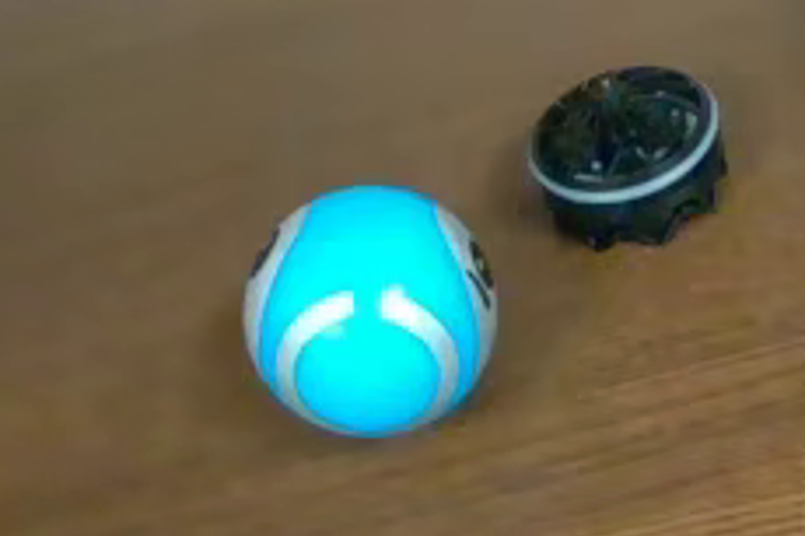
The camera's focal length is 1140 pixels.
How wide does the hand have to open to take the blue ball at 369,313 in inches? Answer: roughly 2.3 inches
